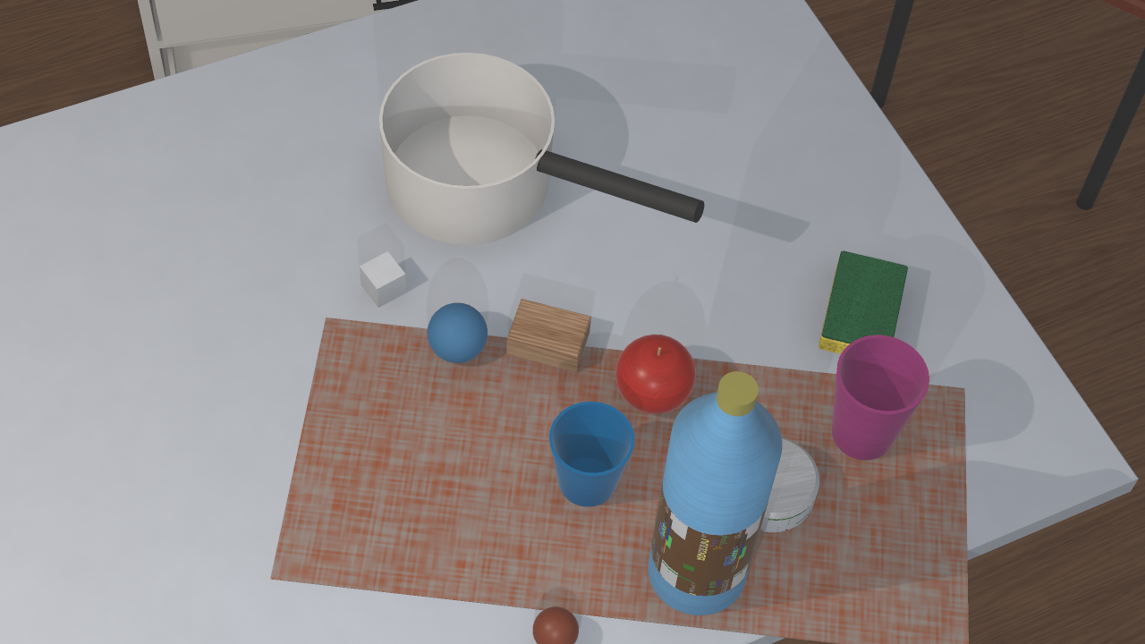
1. Ranking the cup near x=590, y=451 and the surface at x=925, y=166 by distance from the camera, which comes out farther?
surface at x=925, y=166
2. Order the sponge near x=862, y=300 and the surface at x=741, y=456 by distance to the camera: which is closest?
surface at x=741, y=456
3. For this image, determine the depth of the ball near x=555, y=626. (Unit: m) No need to be exact. Digits only.
1.6
4. I'd like the distance from the camera to the surface at x=647, y=379. (Unit: m) No need to be exact. Digits only.
1.7
5. What is the depth value of the surface at x=790, y=478 (m)? No need to be exact. Digits only.
1.7
6. i need the depth for the surface at x=429, y=513
(Unit: m) No need to be exact. Digits only.
1.7
7. how far is it the ball near x=555, y=626 to the cup near x=590, y=451
(Unit: m) No need to be exact. Digits only.
0.2
8. How far does the camera sit from the surface at x=458, y=359 (m)? No need to be exact. Digits only.
1.7
